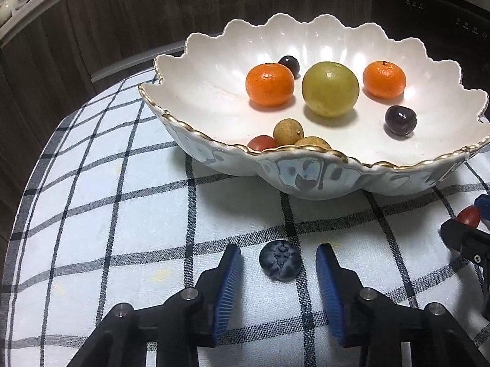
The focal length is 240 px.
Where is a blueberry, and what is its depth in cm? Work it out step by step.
Location: (279, 257)
Edges: (265, 245), (296, 276)
Span in the image = √((296 - 265)² + (276 - 245)²) = 44 px
Real span ≈ 2.2 cm
Distance = focal length · real span / span in the image = 240 · 2.2 / 44 = 12.0 cm
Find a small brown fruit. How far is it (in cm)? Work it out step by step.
Location: (288, 132)
Edges: (275, 140), (299, 123)
Span in the image = √((299 - 275)² + (140 - 123)²) = 29 px
Real span ≈ 2.0 cm
Distance = focal length · real span / span in the image = 240 · 2.0 / 29 = 16.6 cm
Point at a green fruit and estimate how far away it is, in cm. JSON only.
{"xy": [330, 89], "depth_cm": 16.3}
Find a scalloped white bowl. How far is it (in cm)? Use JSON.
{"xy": [200, 99], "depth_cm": 19.1}
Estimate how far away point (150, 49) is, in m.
0.558
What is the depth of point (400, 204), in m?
0.145
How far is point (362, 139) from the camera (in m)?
0.177
